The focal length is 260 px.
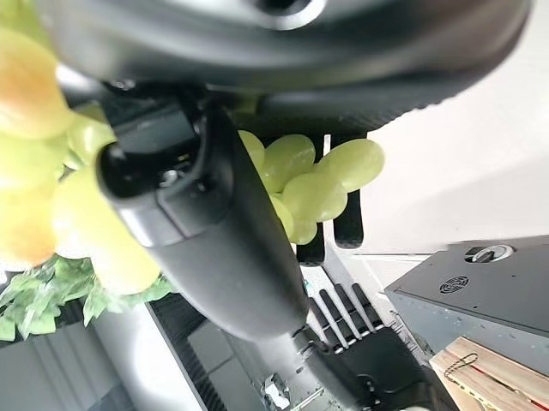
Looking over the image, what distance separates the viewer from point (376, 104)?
2.50 inches

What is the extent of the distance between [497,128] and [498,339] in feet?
2.023

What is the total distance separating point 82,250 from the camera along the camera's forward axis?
0.077 metres

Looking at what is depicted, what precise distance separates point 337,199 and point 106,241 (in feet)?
0.289

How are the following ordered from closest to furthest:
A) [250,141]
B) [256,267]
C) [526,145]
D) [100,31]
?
[100,31]
[256,267]
[250,141]
[526,145]

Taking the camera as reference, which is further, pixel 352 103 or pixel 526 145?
pixel 526 145

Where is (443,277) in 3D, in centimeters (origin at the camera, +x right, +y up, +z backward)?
(69.1, -24.6, -101.9)

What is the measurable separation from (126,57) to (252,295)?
6.3 centimetres

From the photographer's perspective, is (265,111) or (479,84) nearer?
(265,111)

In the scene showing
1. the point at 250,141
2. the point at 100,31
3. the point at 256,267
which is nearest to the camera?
the point at 100,31

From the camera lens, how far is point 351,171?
118 millimetres

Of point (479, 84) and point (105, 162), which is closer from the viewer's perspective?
point (105, 162)

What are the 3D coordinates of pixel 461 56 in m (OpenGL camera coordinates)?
(0.042, 0.035, -0.055)

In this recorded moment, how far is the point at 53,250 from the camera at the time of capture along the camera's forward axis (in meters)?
0.082

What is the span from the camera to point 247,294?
0.073 metres

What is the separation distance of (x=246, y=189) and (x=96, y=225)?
4.4 cm

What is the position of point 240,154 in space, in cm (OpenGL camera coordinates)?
(-0.7, 1.5, -6.1)

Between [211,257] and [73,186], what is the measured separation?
0.045 meters

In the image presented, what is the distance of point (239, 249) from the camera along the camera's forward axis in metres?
0.065

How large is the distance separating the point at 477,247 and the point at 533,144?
0.504m

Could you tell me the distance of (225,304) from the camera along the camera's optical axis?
7.3 cm

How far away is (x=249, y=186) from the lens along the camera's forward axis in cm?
6.4

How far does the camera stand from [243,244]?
0.214 feet
